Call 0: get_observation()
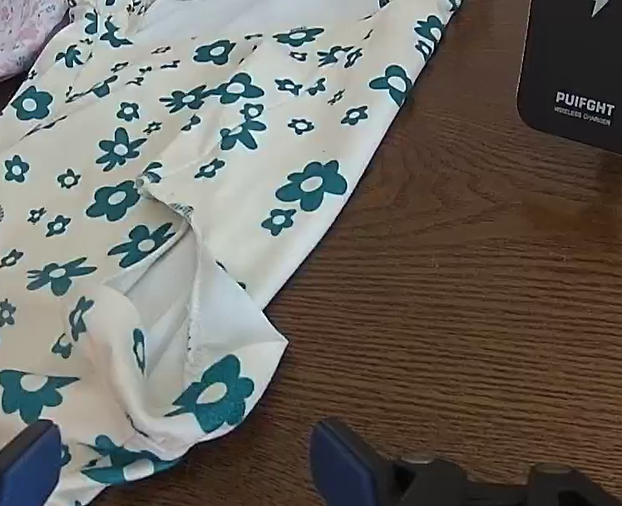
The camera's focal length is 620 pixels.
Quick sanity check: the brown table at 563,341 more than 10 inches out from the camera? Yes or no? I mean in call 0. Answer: No
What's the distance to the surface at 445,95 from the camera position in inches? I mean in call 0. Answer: 12.2
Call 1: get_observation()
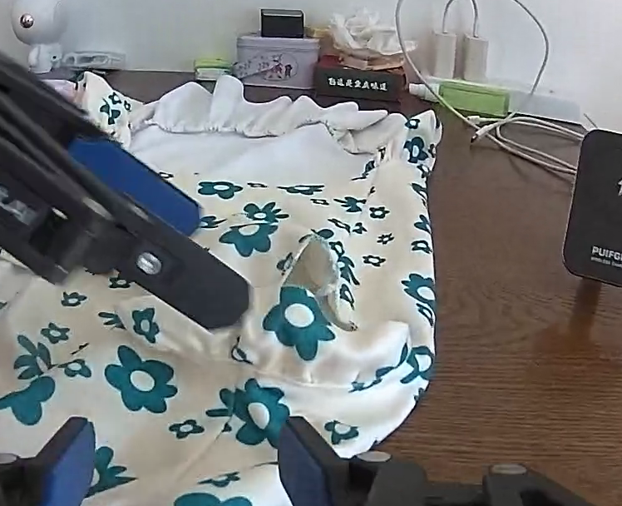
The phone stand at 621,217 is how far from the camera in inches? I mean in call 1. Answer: 12.7
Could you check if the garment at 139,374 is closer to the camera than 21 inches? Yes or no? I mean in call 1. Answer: Yes
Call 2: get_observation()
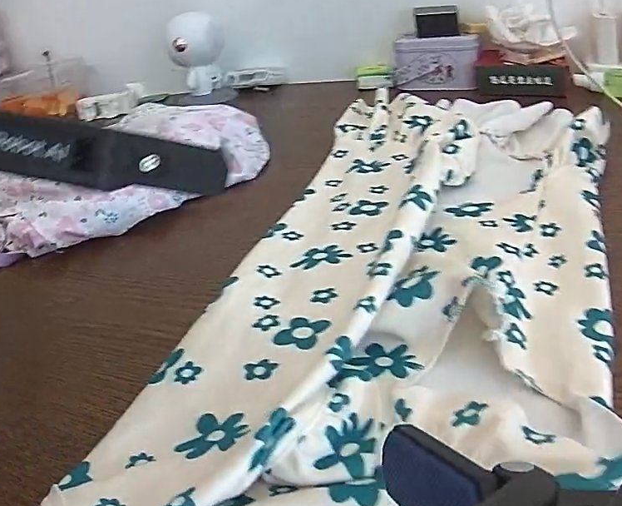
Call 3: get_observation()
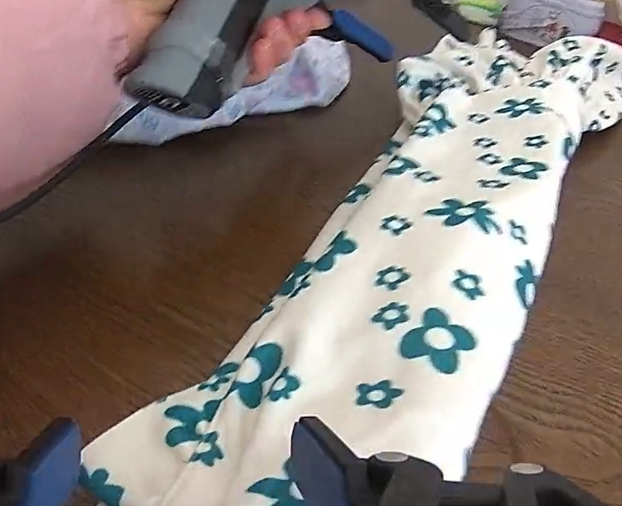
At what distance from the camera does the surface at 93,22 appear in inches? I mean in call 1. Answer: 32.8
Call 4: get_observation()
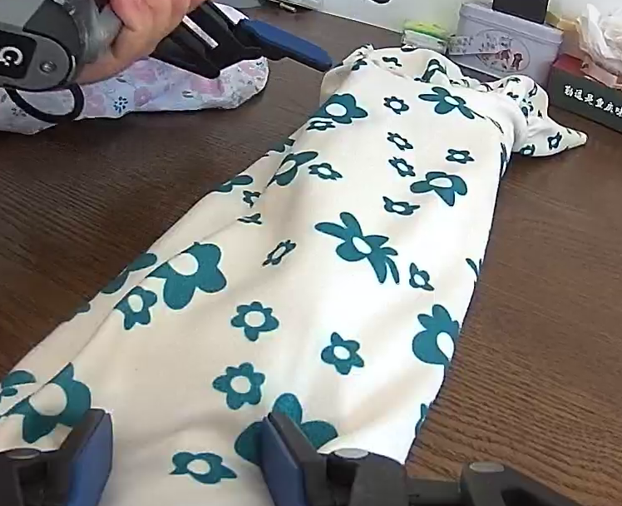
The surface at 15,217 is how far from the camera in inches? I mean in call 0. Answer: 12.2
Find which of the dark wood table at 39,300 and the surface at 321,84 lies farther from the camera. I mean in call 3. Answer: surface at 321,84
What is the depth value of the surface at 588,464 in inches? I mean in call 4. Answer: 9.9
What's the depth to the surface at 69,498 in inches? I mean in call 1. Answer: 4.0
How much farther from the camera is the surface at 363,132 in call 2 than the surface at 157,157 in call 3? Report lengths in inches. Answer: 6.2
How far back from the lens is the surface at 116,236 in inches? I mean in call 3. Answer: 13.6
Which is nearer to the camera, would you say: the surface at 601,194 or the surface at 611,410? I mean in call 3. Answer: surface at 611,410
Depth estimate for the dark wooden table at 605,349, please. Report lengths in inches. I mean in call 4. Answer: 12.7
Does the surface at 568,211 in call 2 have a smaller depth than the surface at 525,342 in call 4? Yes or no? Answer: No
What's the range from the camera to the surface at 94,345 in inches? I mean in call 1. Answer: 10.0
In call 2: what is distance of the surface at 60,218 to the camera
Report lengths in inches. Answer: 17.8
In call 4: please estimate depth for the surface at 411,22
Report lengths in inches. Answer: 27.2
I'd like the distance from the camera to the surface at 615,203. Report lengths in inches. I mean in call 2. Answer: 16.1
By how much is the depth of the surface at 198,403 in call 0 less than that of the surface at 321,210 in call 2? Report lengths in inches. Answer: 10.1
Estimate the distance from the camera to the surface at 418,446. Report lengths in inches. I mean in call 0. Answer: 7.2
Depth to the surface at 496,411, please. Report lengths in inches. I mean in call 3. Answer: 10.7
